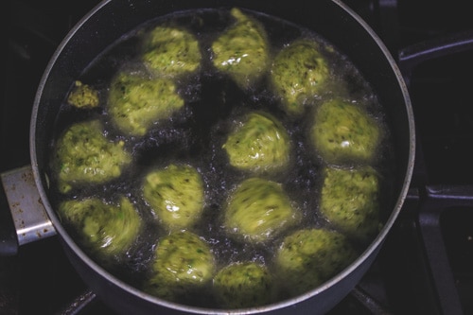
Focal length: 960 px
how wide would u say the green fritter at 102,224 is
(Unit: inches)

1.9

For this image, determine the depth of the green fritter at 102,224. (Unit: inches)

22.0

